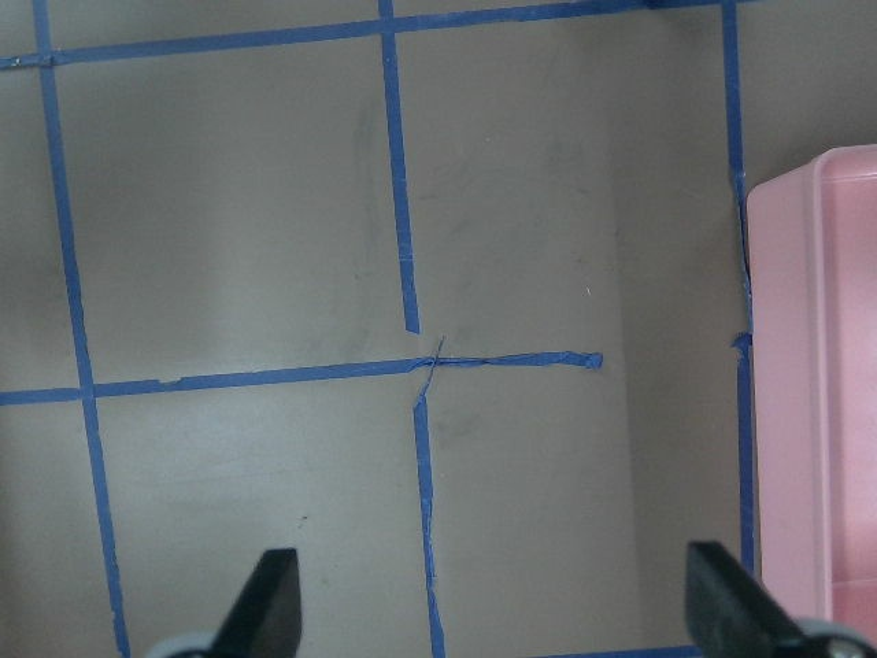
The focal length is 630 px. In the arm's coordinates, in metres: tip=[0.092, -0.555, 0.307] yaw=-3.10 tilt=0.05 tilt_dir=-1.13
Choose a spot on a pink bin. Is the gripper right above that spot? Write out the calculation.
Pink bin: at (814, 213)
Going straight down, the gripper lands at: (468, 389)
Error right in the image ≈ 0.194 m
Error up in the image ≈ 0.111 m
Image right, in the arm's axes = (cos(yaw), sin(yaw)) = (cos(-3.10), sin(-3.10)) = (-0.999, -0.042)
Image up, in the arm's axes = (-sin(yaw), cos(yaw)) = (0.042, -0.999)
Move = error right × image right + error up × image up = 0.194 × (-0.999, -0.042) + 0.111 × (0.042, -0.999) = (-0.189, -0.119) m
Goal = tip + move = (0.092, -0.555) + (-0.189, -0.119) = (-0.097, -0.674) m
Length of the move = √((-0.189)² + (-0.119)²) = 0.223 m
Lined up (within 0.02 m)? 0.223 ≥ 0.02, so no
